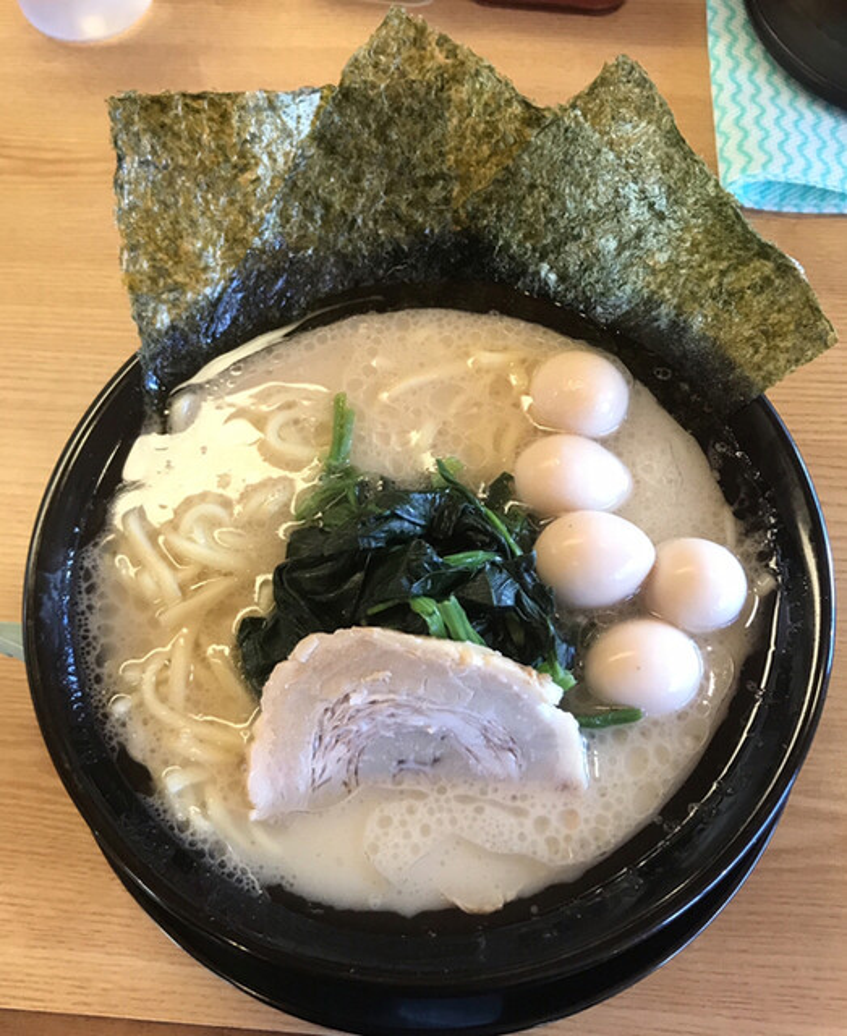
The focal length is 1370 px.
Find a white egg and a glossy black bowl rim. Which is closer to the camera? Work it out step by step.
White egg: pixel (593, 559), depth ~ 36.9 cm
Glossy black bowl rim: pixel (523, 967), depth ~ 32.1 cm
Depths: 32.1 < 36.9
Closer to the camera: glossy black bowl rim
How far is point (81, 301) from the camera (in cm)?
45.2
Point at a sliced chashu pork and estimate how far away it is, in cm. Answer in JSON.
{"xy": [404, 719], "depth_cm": 35.3}
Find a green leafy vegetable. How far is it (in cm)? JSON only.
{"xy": [410, 570], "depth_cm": 35.9}
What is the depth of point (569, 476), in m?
0.38
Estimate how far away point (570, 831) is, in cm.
35.5
